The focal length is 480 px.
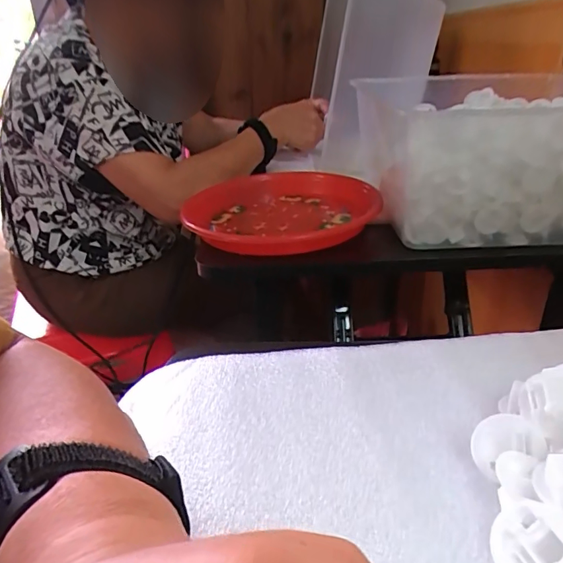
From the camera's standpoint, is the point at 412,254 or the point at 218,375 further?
the point at 412,254

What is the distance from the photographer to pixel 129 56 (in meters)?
1.17

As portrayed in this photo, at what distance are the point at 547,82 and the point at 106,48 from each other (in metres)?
1.02

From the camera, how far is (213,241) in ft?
1.70

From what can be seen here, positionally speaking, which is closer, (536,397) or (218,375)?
(536,397)

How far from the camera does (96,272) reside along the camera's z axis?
807 mm

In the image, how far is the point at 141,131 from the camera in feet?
2.23

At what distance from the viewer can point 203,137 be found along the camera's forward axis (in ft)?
3.50

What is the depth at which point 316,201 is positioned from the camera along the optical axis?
631 millimetres

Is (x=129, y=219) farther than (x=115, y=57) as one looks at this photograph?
No

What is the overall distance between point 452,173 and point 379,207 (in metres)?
0.10

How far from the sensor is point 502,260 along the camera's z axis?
1.613 ft

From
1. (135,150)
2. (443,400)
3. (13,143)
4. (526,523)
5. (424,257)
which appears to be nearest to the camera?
(526,523)

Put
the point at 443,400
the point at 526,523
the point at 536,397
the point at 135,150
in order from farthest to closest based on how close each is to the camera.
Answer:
1. the point at 135,150
2. the point at 443,400
3. the point at 536,397
4. the point at 526,523

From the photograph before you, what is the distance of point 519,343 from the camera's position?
1.108 ft

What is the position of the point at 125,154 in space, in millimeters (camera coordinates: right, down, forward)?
(-214, -175, 659)

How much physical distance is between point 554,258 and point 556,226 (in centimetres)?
3.9

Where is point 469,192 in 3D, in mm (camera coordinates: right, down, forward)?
(188, -89, 477)

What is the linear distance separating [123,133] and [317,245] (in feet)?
1.16

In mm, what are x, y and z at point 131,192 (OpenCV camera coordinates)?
(-216, -128, 691)

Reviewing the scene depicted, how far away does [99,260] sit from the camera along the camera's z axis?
81.2cm

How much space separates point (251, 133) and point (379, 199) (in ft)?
0.90

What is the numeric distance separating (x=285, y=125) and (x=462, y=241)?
394 mm
